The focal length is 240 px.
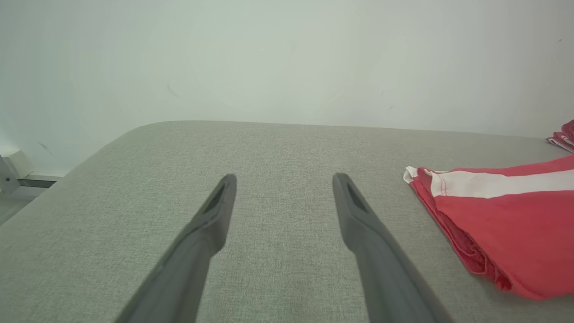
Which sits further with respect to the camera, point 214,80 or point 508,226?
point 214,80

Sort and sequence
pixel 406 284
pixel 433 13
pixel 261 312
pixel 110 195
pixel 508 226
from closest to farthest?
pixel 406 284
pixel 261 312
pixel 508 226
pixel 110 195
pixel 433 13

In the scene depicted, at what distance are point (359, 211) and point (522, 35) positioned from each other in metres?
0.798

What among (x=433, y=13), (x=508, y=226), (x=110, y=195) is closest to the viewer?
(x=508, y=226)

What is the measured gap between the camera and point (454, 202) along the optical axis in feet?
0.824

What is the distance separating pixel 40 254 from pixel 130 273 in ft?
0.338

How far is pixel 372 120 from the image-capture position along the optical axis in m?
0.675

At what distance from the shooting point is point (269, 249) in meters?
0.217

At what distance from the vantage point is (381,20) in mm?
561

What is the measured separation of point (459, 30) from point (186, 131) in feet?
2.187

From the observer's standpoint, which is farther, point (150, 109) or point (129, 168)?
point (150, 109)

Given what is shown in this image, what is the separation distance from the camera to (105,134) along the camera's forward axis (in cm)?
68.7

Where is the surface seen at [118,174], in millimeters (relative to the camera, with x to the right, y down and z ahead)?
(-230, 18, 312)

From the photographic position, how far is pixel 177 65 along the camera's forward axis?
604 millimetres

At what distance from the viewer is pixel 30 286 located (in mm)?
177

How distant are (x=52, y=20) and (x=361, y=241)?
851 mm

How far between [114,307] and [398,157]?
381 millimetres

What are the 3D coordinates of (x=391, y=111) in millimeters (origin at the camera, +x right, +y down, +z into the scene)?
(289, -138, 662)

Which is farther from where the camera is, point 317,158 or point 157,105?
point 157,105

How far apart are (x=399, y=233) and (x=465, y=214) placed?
0.068m

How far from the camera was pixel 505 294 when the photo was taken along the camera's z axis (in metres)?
0.189

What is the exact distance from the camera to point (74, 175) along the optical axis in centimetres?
31.8

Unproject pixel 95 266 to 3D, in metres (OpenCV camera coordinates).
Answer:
(-0.171, 0.094, 0.195)
